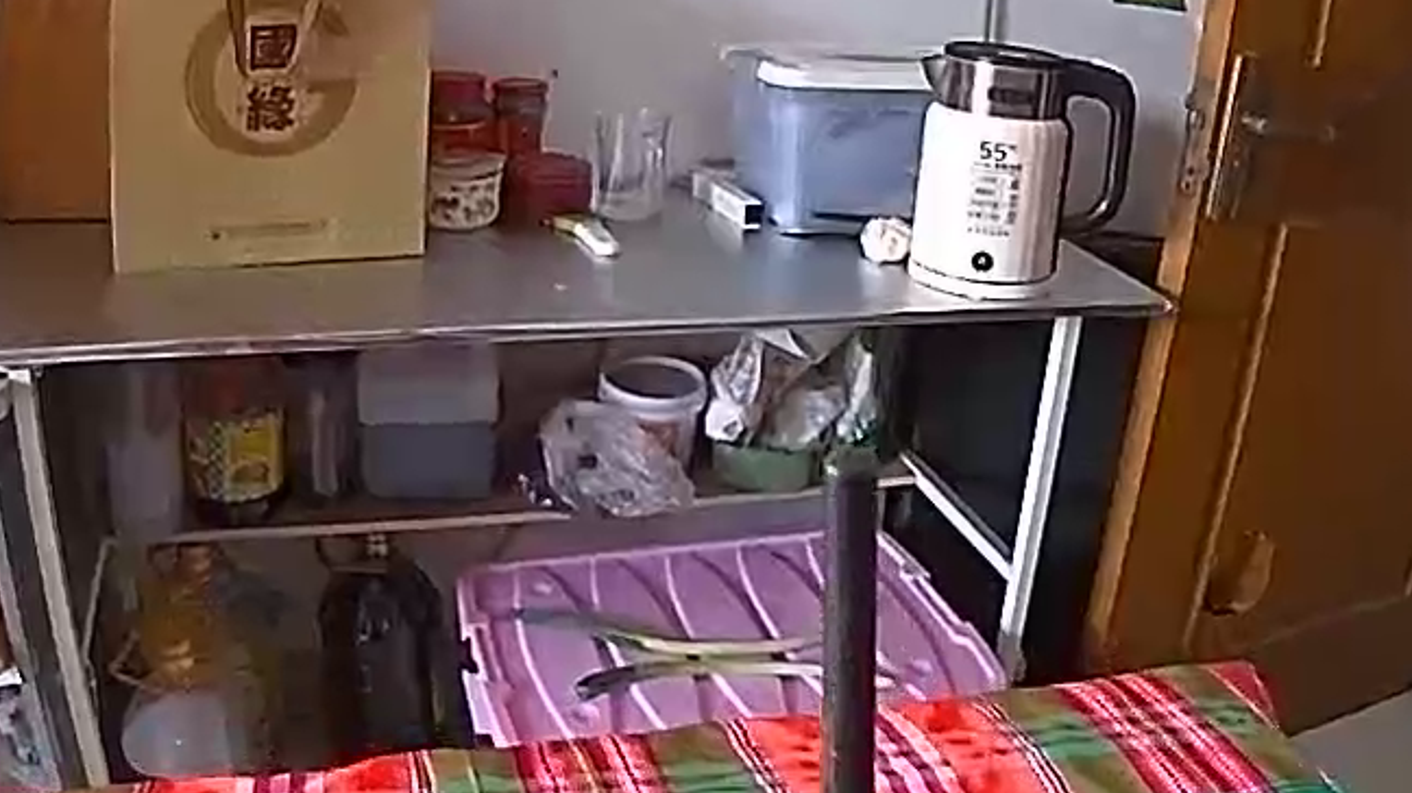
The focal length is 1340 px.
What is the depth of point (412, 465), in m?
1.454
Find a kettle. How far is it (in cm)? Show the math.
Location: (986, 223)
Opposite edges: (1013, 293), (1033, 52)
Apparent span = sqrt((1033 - 1013)**2 + (293 - 52)**2) = 242 px
Actual span ~ 23.6 cm
Depth = focal length * actual span / apparent span = 1340 * 23.6 / 242 = 130.7 cm
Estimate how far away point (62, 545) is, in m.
1.056
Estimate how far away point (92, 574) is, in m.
1.207
